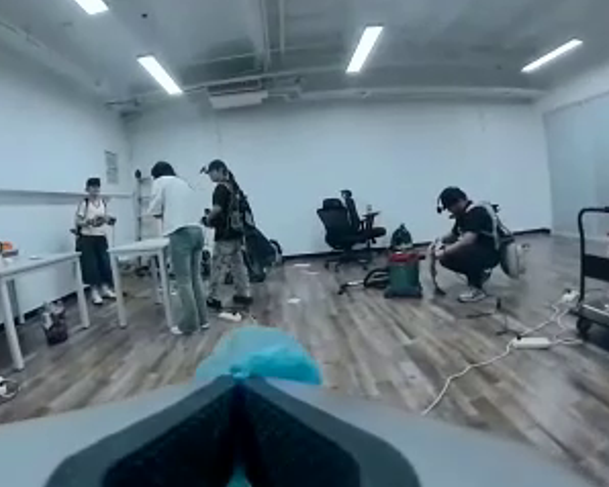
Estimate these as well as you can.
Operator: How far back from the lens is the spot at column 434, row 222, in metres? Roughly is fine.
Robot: That's 5.77 metres.
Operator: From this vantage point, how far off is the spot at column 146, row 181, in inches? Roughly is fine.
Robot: 204 inches.
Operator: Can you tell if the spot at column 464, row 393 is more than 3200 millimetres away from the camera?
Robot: No.
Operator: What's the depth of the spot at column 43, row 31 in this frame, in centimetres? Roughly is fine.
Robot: Depth: 224 centimetres.
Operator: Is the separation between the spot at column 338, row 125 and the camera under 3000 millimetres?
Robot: No.
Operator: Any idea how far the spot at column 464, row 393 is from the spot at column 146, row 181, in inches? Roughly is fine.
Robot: 222 inches or so.
